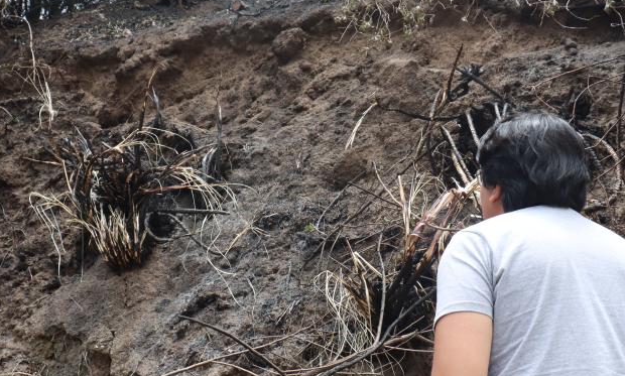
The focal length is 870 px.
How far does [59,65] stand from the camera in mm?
6644

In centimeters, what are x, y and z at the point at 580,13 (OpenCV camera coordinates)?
(163, -106, 534)

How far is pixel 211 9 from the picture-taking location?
7022 millimetres

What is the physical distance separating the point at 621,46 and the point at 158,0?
13.1 feet

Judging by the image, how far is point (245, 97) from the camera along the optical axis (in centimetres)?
612

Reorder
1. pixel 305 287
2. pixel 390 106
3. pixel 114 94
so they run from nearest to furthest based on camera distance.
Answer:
1. pixel 305 287
2. pixel 390 106
3. pixel 114 94

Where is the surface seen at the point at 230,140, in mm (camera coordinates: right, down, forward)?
(-539, -309, 5672)

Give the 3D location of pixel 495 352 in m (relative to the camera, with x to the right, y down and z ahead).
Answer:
(0.43, 0.39, 2.04)

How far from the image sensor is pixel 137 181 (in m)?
4.89

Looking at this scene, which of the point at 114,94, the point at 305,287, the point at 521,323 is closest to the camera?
the point at 521,323

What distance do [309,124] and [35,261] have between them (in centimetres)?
193

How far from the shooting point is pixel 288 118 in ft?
18.8

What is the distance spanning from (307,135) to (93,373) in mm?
1940

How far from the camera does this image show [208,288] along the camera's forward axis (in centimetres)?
460

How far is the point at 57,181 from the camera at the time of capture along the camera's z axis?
5.88m

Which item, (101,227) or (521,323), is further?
(101,227)

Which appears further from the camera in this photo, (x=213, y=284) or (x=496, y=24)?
(x=496, y=24)

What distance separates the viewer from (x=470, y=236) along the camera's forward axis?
214 cm

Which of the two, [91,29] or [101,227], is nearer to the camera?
[101,227]

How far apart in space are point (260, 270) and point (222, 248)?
0.35m

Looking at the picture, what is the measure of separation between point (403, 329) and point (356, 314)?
232mm

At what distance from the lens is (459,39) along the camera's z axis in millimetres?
5654

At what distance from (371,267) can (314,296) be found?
0.53 meters
